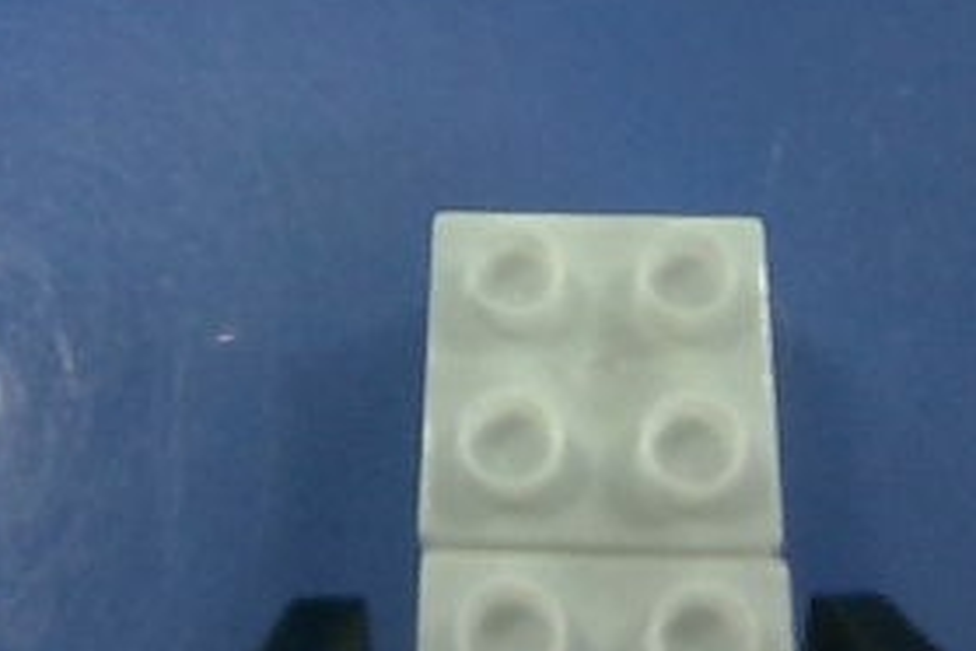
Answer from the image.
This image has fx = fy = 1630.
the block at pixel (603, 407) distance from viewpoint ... 5.8in
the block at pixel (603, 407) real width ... 1.2in
